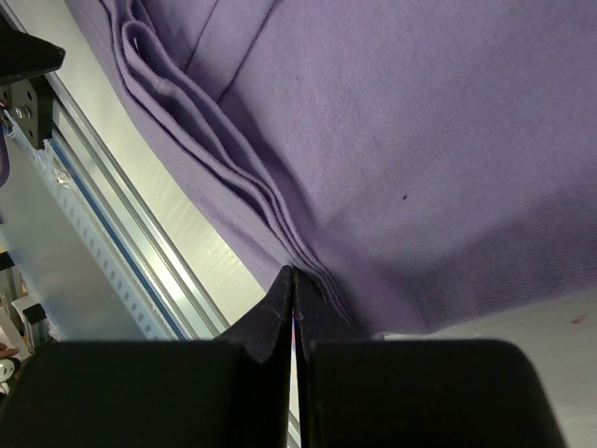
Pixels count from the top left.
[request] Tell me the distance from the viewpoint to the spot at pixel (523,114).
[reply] 0.084 m.
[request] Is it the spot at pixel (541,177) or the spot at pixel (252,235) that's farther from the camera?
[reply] The spot at pixel (252,235).
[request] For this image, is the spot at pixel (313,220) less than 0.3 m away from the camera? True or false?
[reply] True.
